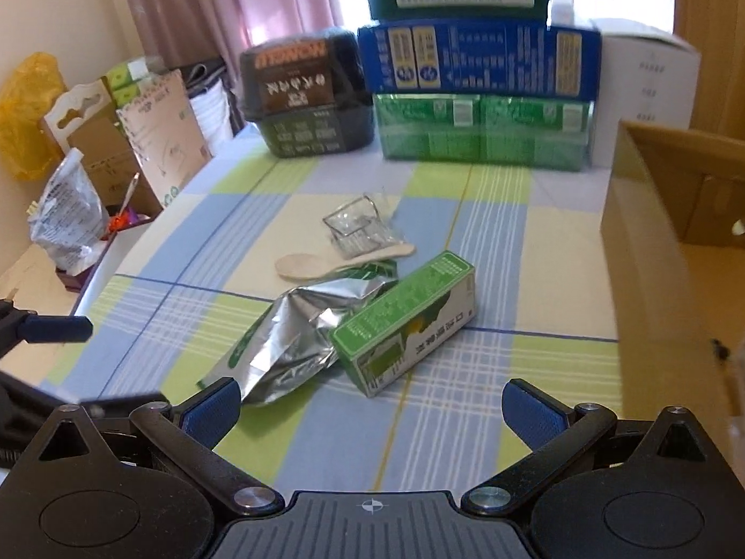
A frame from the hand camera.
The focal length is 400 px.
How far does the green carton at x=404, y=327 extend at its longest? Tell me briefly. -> Approximately 117 mm.
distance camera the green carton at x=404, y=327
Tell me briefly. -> Approximately 275 mm.
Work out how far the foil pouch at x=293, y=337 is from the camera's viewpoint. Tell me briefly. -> The foil pouch at x=293, y=337 sits about 302 mm away.
